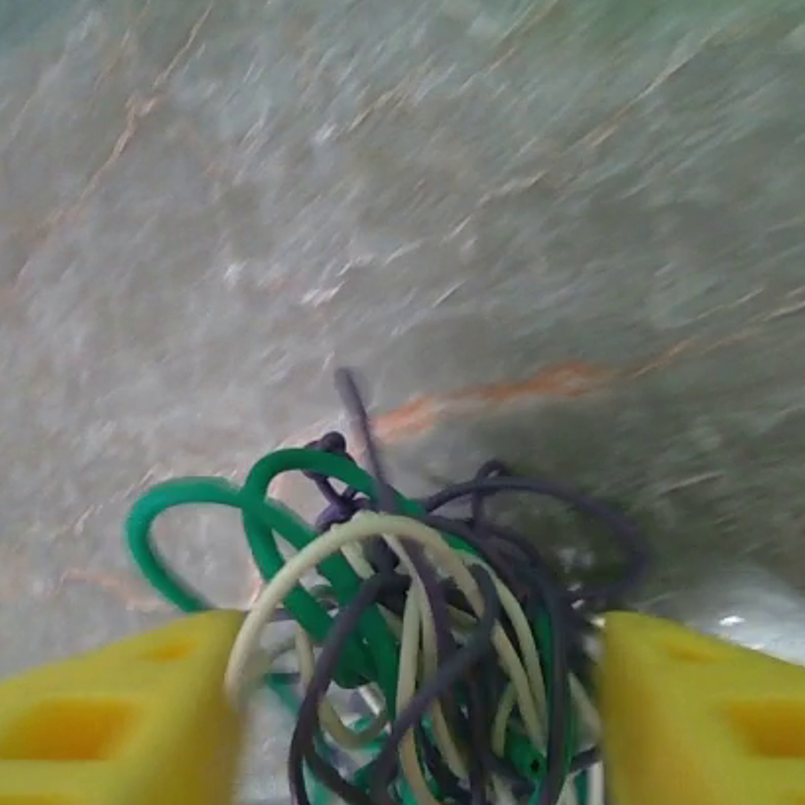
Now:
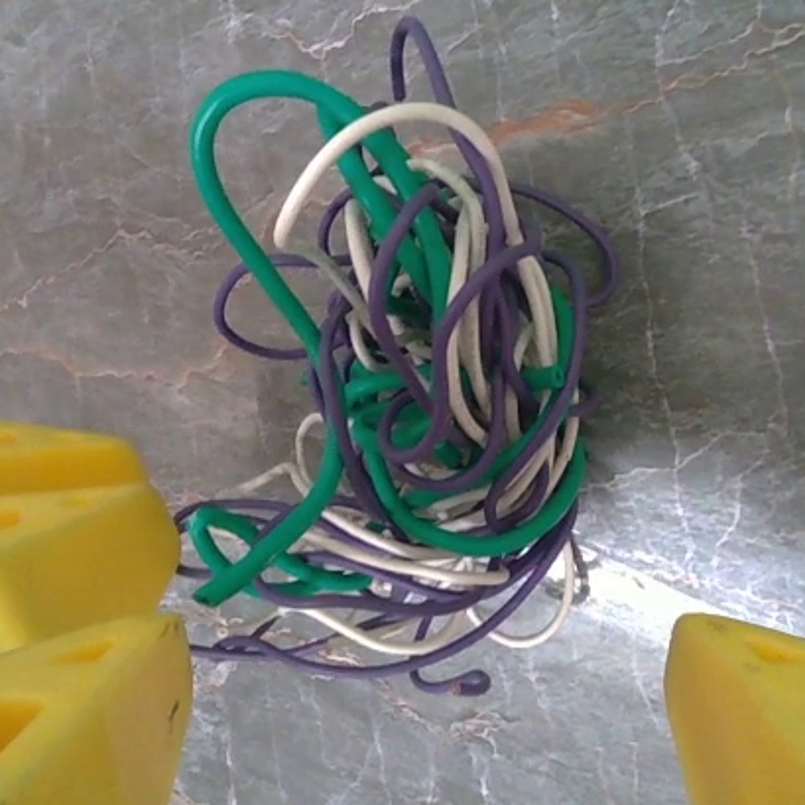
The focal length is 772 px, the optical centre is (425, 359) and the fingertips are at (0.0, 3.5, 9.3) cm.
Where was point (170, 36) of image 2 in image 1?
[177, 281]
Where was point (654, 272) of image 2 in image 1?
[687, 556]
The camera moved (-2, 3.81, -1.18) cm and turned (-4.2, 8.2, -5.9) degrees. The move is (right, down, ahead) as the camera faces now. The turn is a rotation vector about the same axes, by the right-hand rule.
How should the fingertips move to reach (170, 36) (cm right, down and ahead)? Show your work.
In image 1: (177, 281)
Lens distortion: small
Corrected for the turn = (177, 281) rotated by (4.2, -8.2, 5.9) degrees = (58, 184)
Disparity in y = 184 − 36 = 148 px
Pixels from centre = 184 − 359 = -175 px
Depth = (focal length × move down − pixels from centre × move ahead) ÷ disparity = (772 × 3.81 − (-175) × (-1.18)) ÷ 148 = (2941.32 − 206.5) ÷ 148 = 2734.82 ÷ 148 = 18.5 cm
Right of the camera = (x − centre x) × depth ÷ focal length = (170 − 425) × 18.5 ÷ 772 = -6.1 cm
Down from the camera = (y − centre y) × depth ÷ focal length = (36 − 359) × 18.5 ÷ 772 = -7.7 cm
From the fingertips = (right, down, depth) − fingertips = (-6.1, -7.7, 18.5) − (0.0, 3.5, 9.3) = (-6.1, -11.2, 9.2) cm
Between the fingers? no
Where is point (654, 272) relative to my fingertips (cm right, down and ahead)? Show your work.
In image 1: (687, 556)
Lens distortion: small
Corrected for the turn = (687, 556) rotated by (4.2, -8.2, 5.9) degrees = (548, 510)
Disparity in y = 510 − 272 = 238 px
Pixels from centre = 510 − 359 = 151 px
Depth = (focal length × move down − pixels from centre × move ahead) ÷ disparity = (772 × 3.81 − 151 × (-1.18)) ÷ 238 = (2941.32 − (-178.18)) ÷ 238 = 3119.5 ÷ 238 = 13.1 cm
Right of the camera = (x − centre x) × depth ÷ focal length = (654 − 425) × 13.1 ÷ 772 = 3.9 cm
Down from the camera = (y − centre y) × depth ÷ focal length = (272 − 359) × 13.1 ÷ 772 = -1.5 cm
From the fingertips = (right, down, depth) − fingertips = (3.9, -1.5, 13.1) − (0.0, 3.5, 9.3) = (3.9, -5.0, 3.8) cm
Between the fingers? no
